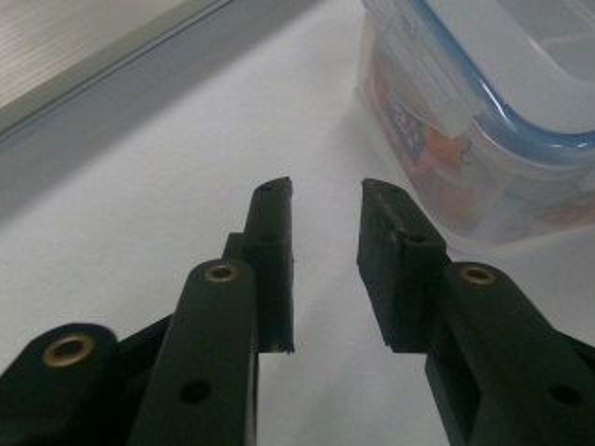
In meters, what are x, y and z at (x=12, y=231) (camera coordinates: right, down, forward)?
(-0.112, 0.003, 0.157)

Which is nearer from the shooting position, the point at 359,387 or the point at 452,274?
the point at 452,274

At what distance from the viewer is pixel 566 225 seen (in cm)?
16.3

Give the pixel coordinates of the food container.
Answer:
(540, 112)

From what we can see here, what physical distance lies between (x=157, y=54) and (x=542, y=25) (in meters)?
0.20

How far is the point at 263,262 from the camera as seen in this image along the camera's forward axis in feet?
0.27

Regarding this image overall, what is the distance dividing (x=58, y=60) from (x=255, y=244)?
0.17m

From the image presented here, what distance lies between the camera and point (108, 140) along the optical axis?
0.602ft

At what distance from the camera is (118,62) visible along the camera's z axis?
20.4cm

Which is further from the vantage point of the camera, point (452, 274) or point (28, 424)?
point (452, 274)

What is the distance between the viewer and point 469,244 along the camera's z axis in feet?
0.52

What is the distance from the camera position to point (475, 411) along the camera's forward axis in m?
0.06

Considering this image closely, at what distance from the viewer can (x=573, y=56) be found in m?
0.19

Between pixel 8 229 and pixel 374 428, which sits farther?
pixel 8 229

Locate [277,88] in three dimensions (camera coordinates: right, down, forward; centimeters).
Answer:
(-1.0, -6.9, 20.6)

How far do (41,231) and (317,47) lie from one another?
16.5 centimetres

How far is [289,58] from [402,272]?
6.74 inches

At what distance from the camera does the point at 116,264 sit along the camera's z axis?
151mm
